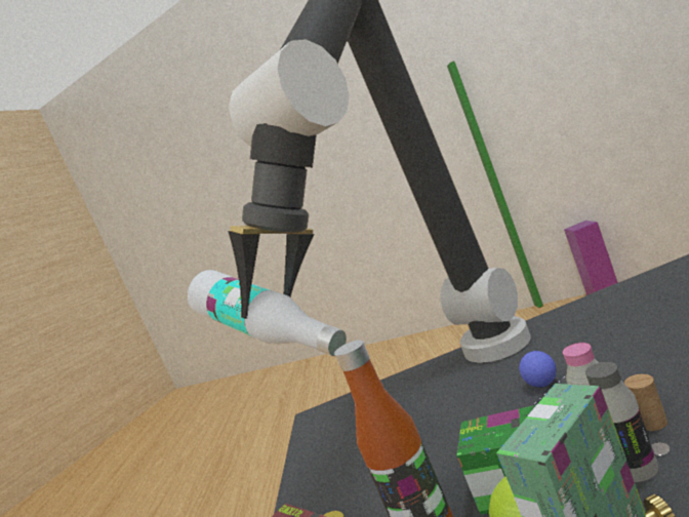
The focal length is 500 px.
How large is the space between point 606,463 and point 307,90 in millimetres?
429

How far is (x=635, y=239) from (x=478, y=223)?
2.617 ft

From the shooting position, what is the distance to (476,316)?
0.866m

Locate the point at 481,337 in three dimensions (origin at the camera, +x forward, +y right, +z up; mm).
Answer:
(885, 244, -141)

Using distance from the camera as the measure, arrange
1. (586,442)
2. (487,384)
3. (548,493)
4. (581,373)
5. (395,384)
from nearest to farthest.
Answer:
(548,493), (586,442), (581,373), (487,384), (395,384)

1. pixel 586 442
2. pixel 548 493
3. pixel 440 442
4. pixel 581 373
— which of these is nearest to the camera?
pixel 548 493

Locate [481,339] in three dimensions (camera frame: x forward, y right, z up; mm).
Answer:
(886, 244, -143)

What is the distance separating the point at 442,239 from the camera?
0.855 meters

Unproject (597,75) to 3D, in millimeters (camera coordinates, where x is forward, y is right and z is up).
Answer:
(2369, 1216, 879)

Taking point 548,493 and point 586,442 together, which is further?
point 586,442

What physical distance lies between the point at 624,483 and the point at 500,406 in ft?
1.165

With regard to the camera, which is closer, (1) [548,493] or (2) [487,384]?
(1) [548,493]

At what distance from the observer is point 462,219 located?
849mm

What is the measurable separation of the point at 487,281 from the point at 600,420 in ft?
1.612

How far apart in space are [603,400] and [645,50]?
97.54 inches

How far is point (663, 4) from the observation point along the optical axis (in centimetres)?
218.0

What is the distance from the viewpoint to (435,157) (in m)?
0.827

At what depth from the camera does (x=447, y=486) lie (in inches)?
23.55

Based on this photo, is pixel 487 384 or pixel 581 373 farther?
pixel 487 384

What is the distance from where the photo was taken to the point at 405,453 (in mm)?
473

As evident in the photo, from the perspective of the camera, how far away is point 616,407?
1.551 ft

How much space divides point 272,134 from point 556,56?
7.682 ft

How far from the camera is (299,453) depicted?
836mm
